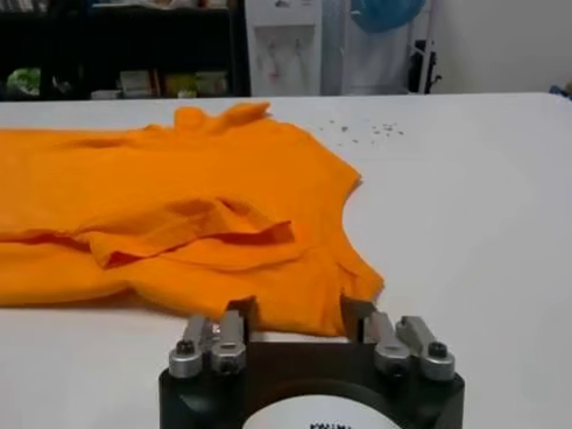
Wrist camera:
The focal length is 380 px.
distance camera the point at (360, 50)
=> Estimated at 187.1cm.
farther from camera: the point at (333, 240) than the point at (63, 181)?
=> No.
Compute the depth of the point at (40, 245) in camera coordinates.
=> Approximately 28.3cm.
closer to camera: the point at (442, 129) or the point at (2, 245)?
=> The point at (2, 245), I think.
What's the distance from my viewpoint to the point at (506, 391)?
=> It's about 18.5cm away.
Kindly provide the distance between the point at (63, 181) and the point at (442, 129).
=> Roughly 43.4cm.
